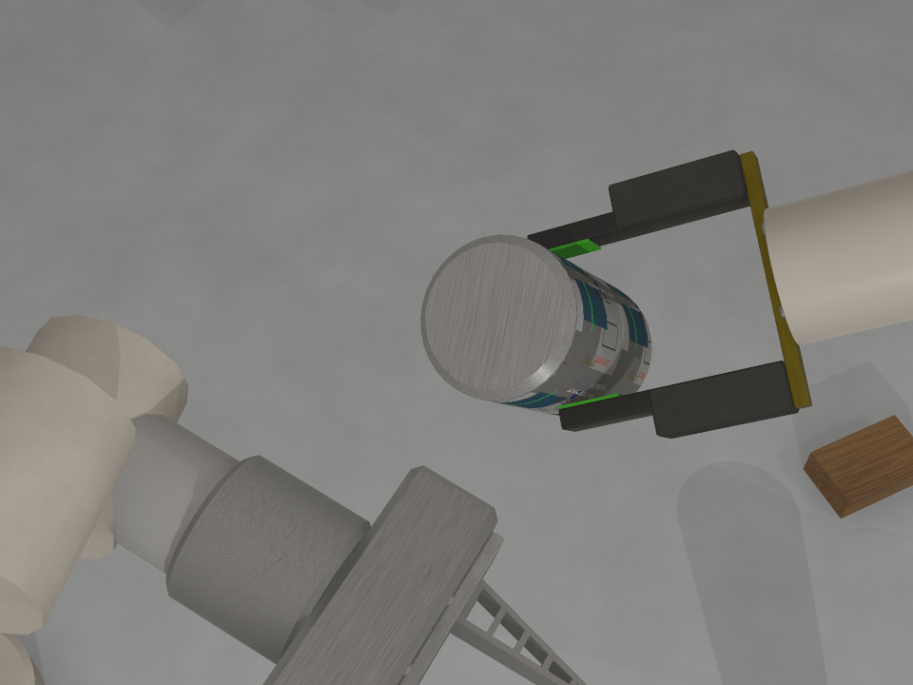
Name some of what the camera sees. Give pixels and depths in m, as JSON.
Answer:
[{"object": "can", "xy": [531, 327], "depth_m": 0.485}]

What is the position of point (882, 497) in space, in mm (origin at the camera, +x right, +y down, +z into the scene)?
(276, 100, 815)

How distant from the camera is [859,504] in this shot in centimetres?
80.6

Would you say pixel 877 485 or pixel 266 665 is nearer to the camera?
pixel 266 665

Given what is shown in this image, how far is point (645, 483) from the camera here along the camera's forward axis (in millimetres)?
824

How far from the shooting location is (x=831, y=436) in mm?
849

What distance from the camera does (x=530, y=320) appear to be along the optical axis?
48.6 centimetres

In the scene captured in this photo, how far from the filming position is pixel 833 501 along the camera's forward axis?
81.1cm

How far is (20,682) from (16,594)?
313mm

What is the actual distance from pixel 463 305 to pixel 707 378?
0.103m

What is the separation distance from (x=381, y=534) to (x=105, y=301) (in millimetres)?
471

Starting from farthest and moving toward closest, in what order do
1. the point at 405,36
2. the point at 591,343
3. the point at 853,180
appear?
the point at 405,36 > the point at 853,180 > the point at 591,343

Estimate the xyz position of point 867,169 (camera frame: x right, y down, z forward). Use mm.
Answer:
(327, -137, 1000)

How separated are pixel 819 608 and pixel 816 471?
92mm

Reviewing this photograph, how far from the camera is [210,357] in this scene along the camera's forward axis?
2.891ft

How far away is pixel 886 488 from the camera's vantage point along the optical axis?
80.7 cm

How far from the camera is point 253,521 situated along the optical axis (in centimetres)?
49.3

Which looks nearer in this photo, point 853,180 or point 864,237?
point 864,237
